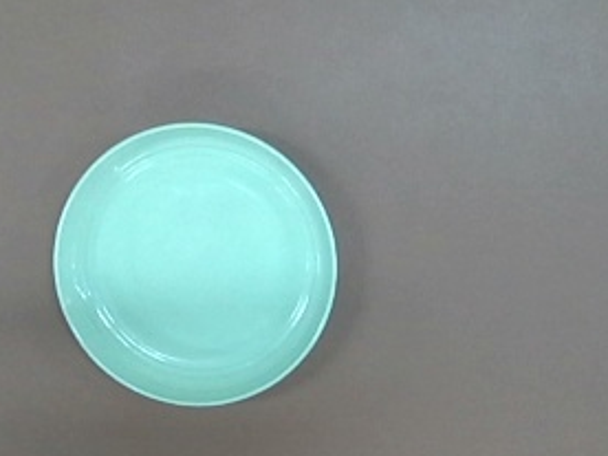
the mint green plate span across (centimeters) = 20
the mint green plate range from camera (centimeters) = 61
